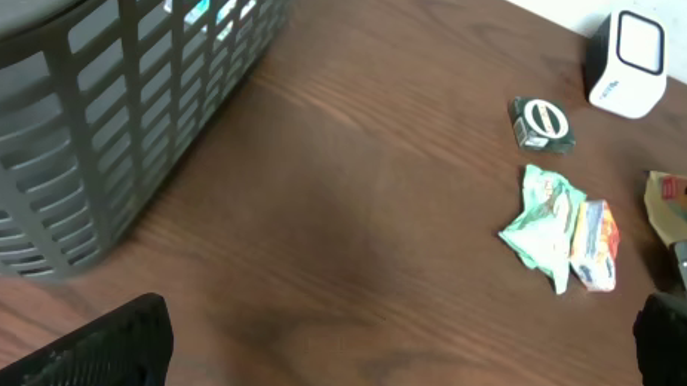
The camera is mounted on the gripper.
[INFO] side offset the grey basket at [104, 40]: left by 4 in
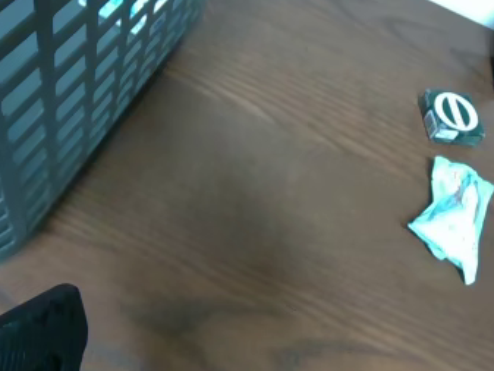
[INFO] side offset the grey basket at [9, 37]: left by 4 in
